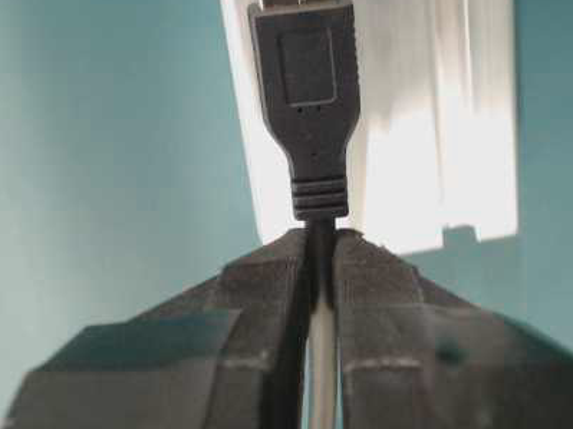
Taking depth into account, the spot at pixel (155, 86) and the silver rail near (430, 82) are 0.062 m apart.
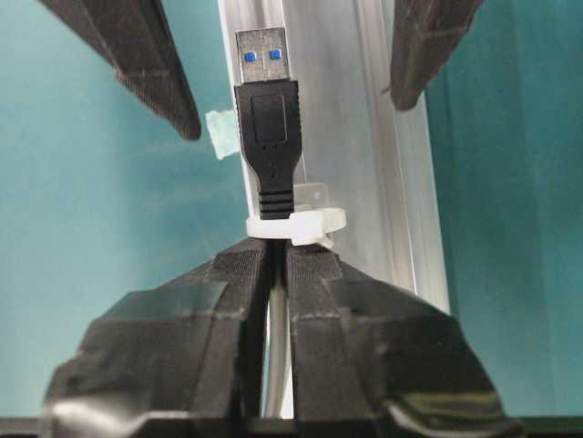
Taking depth into account, the spot at pixel (348, 91) and the spot at pixel (571, 59) are 0.089 m apart.
